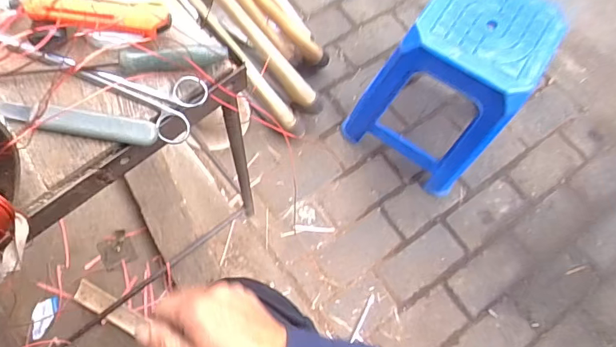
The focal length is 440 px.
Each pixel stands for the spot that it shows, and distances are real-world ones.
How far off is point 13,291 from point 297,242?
68.1 cm

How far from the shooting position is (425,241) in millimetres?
1244

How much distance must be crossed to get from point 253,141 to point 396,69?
0.470 meters

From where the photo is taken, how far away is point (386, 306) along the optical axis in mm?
1170

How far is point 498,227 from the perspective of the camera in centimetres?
128.2

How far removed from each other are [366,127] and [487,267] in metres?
0.496

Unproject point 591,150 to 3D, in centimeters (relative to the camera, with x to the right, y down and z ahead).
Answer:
(87.3, -7.3, 143.7)

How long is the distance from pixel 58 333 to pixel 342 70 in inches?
42.67

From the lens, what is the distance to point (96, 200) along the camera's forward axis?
0.971 metres

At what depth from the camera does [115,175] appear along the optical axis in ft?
1.350

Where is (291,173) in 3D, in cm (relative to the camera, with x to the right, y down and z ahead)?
(-4.9, 0.0, 126.2)

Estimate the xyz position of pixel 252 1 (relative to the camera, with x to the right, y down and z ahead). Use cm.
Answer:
(-12.6, -38.6, 96.3)

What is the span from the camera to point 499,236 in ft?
4.180

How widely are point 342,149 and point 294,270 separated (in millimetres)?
384

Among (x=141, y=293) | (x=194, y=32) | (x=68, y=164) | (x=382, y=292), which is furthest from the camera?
(x=382, y=292)

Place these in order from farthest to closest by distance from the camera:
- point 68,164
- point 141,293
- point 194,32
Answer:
point 141,293
point 194,32
point 68,164

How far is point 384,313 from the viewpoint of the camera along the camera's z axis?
116.0 cm

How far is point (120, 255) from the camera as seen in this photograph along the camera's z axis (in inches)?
37.24

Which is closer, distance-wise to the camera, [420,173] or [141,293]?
[141,293]

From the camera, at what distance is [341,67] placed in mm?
1441

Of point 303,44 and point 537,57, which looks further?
point 303,44

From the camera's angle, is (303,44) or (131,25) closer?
(131,25)

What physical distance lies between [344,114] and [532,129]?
599mm
